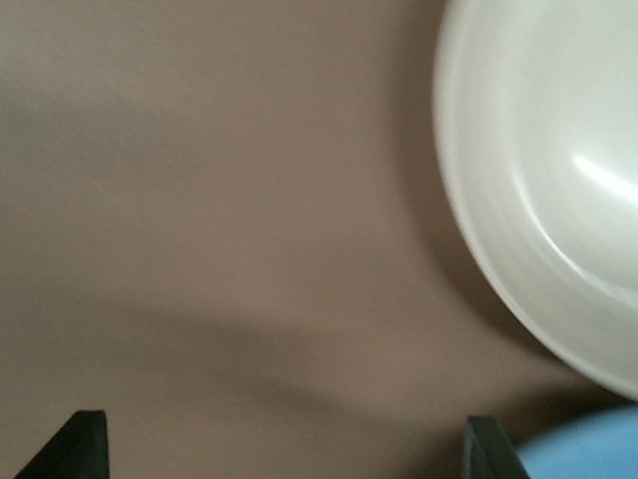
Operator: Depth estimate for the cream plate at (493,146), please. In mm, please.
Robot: 205 millimetres
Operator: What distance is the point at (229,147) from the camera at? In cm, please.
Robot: 21.3 centimetres
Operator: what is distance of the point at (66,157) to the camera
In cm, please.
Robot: 21.3 centimetres
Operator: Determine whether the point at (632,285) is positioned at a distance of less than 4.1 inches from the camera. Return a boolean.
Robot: false
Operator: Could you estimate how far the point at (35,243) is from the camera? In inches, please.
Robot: 8.5 inches
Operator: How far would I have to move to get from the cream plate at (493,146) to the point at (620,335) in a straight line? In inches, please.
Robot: 3.0 inches
